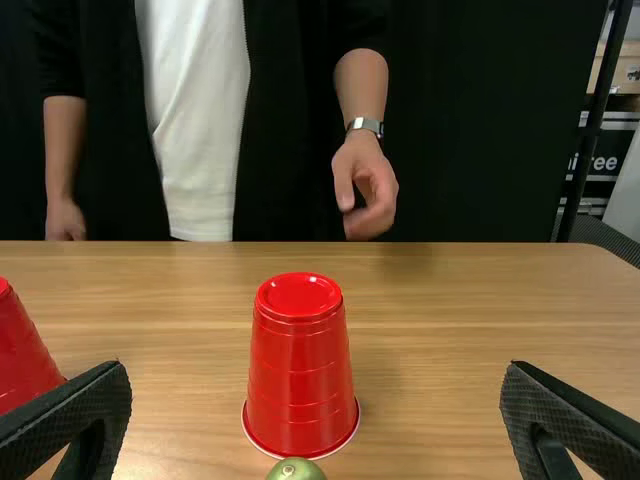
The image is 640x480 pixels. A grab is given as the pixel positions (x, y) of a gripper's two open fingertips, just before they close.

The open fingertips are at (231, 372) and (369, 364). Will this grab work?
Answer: No

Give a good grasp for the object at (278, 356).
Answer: [[237, 339], [362, 334]]

